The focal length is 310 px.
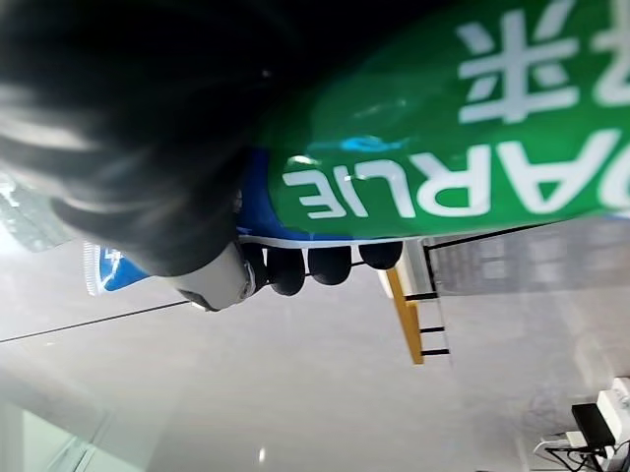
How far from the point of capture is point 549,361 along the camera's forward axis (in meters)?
0.57

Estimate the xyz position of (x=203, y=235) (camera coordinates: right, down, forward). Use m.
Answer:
(-0.022, -0.003, 0.070)

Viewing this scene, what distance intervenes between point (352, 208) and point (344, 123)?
20 millimetres

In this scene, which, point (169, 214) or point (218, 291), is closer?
point (169, 214)

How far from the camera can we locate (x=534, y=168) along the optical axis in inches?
2.00

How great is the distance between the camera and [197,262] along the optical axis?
0.254ft

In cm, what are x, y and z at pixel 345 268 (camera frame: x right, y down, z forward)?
(2.1, 0.9, 13.8)

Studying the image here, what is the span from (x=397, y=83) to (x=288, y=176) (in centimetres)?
2.9

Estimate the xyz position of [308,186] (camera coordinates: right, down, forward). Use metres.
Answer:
(0.002, -0.015, 0.071)

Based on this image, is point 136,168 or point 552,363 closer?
point 136,168

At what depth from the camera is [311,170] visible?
6.8cm

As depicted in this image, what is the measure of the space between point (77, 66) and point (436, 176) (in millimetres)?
58

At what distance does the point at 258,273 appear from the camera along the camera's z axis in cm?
12.2

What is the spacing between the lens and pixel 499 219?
0.06 m

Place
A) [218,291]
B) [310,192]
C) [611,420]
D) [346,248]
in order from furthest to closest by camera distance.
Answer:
[611,420], [346,248], [218,291], [310,192]

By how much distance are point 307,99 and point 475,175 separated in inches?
1.34

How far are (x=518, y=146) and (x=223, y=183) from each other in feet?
0.17

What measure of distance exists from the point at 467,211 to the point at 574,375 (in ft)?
2.43

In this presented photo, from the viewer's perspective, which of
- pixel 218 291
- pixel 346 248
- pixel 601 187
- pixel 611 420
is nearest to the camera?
pixel 601 187

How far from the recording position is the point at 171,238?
0.215ft

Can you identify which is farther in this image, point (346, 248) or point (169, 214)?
point (346, 248)

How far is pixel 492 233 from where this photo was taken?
43.3 cm

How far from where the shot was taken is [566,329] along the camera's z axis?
0.51 meters
